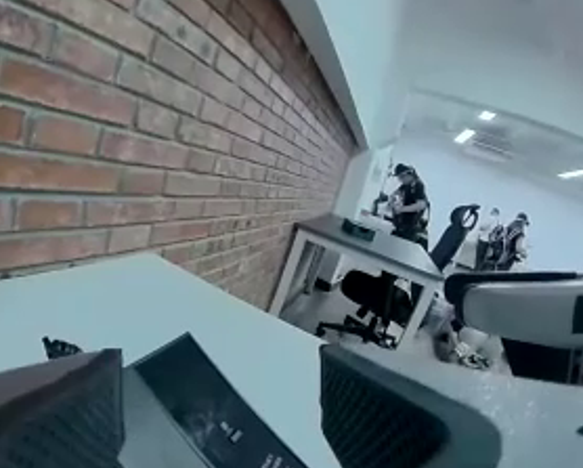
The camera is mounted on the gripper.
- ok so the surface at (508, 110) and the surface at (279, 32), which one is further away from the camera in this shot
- That's the surface at (508, 110).
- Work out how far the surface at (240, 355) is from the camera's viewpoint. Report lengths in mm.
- It's about 432mm away.
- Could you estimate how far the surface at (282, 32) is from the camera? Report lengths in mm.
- Around 856mm.
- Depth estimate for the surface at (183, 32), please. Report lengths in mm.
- I'd say 499mm.
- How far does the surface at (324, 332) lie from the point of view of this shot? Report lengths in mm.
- That's 2305mm.
